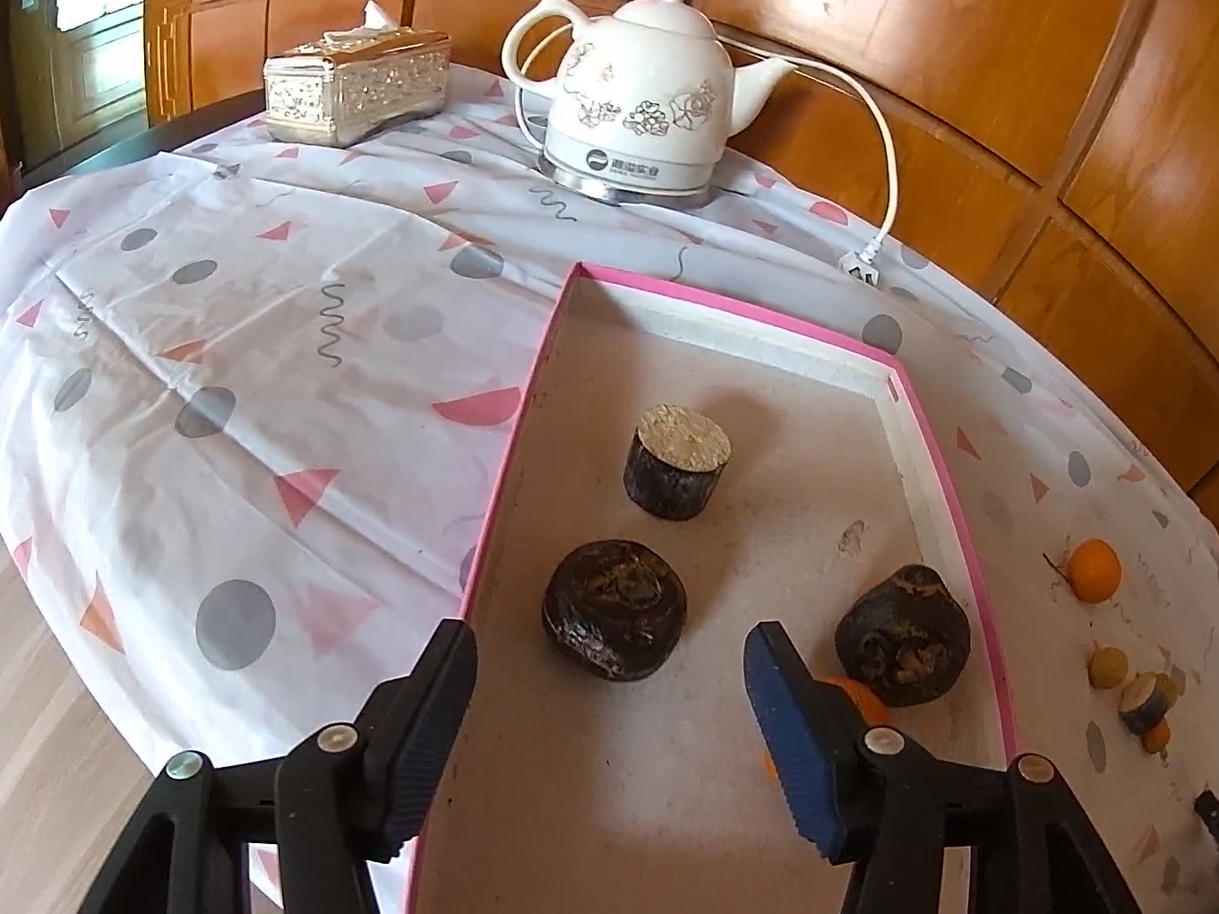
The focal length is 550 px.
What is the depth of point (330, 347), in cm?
22.3
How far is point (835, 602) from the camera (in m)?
0.193
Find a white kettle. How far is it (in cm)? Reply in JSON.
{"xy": [645, 107], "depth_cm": 32.3}
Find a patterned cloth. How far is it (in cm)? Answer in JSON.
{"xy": [255, 363], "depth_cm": 20.7}
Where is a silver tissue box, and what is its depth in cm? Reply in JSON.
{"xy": [358, 85], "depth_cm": 35.5}
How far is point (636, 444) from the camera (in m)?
0.188
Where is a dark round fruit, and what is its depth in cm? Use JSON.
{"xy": [615, 609], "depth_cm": 14.6}
